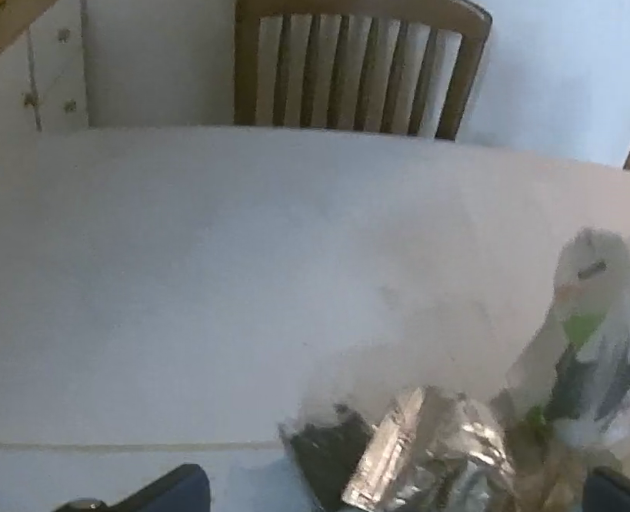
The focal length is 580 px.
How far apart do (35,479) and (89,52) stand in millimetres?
973

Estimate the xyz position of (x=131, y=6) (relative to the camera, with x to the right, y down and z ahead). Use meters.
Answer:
(-0.349, -0.465, 0.965)

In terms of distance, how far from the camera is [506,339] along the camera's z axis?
31.8 cm

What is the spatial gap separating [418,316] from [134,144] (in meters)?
0.27

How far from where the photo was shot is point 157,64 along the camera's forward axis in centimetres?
104.5

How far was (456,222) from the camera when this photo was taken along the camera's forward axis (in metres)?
0.40

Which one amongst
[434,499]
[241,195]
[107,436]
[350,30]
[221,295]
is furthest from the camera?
[350,30]

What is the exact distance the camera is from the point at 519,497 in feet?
0.64

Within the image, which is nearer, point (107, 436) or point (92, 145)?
point (107, 436)

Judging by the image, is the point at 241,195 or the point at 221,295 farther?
the point at 241,195

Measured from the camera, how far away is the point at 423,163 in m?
0.46

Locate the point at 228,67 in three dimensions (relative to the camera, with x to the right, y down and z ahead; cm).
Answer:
(-17.2, -36.3, 106.7)

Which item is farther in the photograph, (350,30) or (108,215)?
(350,30)

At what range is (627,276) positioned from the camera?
20.0 centimetres

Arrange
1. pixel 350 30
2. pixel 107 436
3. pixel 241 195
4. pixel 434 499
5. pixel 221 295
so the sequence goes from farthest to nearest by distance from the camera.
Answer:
pixel 350 30 > pixel 241 195 > pixel 221 295 > pixel 107 436 > pixel 434 499

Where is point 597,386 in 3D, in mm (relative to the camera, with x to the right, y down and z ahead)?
(117, 52, 215)

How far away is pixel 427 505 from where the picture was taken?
8.01 inches

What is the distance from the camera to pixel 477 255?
377mm

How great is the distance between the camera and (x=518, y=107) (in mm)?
1172

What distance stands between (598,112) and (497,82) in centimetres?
27.0

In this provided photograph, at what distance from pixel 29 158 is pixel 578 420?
0.44 m

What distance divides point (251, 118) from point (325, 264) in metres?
0.70

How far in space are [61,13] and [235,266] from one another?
72.5 cm
